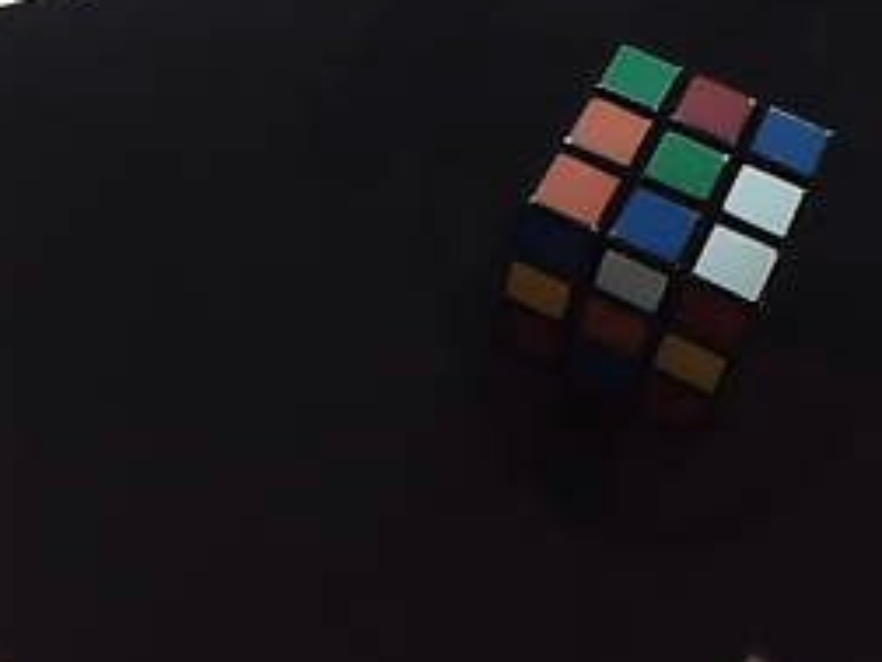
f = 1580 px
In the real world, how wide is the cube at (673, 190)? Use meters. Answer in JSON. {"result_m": 0.055}
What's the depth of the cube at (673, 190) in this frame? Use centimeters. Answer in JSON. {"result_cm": 35.6}
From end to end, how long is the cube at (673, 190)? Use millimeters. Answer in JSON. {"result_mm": 82}
